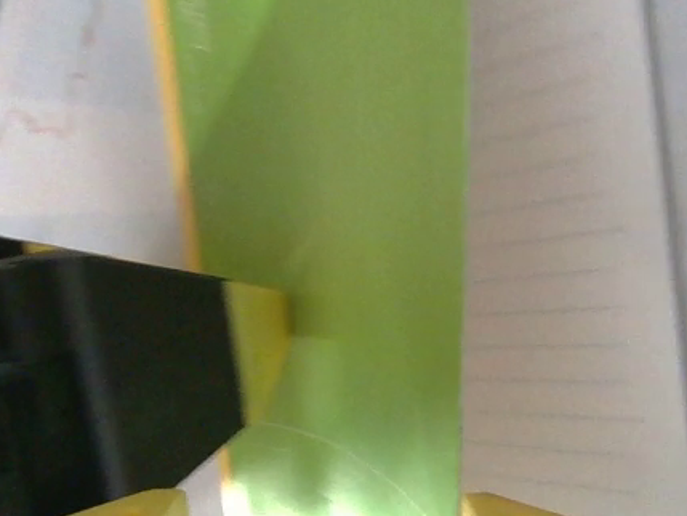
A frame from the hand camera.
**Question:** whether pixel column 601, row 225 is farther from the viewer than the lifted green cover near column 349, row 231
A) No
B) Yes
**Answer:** A) No

